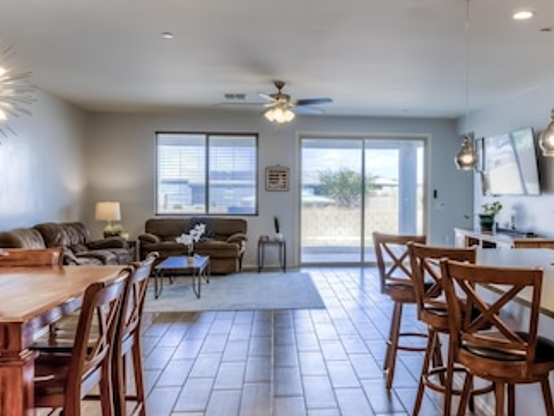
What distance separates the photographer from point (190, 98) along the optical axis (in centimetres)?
781

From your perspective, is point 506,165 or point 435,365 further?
point 506,165

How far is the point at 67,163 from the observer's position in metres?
8.59

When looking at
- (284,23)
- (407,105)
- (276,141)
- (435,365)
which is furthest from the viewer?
(276,141)

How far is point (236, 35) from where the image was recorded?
449 cm

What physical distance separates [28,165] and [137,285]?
202 inches

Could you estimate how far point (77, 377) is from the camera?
7.15 feet

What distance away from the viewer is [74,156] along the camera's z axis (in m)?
8.87

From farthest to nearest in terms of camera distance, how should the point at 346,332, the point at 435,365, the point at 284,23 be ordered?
the point at 346,332, the point at 284,23, the point at 435,365

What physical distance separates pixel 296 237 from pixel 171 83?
374 centimetres

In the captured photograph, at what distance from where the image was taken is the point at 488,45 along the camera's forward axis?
4.49 m

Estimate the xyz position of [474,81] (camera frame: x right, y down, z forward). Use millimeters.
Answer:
(2373, -1517, 5968)

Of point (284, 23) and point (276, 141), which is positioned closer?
point (284, 23)

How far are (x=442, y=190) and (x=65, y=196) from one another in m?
6.23

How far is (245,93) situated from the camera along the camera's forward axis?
284 inches

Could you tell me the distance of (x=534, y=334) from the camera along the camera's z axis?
1.93m

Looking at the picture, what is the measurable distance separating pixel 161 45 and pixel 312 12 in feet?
5.60

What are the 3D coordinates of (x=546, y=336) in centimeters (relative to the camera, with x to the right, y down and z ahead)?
(135, 64, 246)

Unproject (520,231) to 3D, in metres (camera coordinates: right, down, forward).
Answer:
(3.31, 0.32, 6.70)

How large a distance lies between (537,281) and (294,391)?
6.93 ft

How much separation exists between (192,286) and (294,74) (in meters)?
3.32

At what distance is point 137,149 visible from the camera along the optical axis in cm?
937

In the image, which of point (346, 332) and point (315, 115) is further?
point (315, 115)
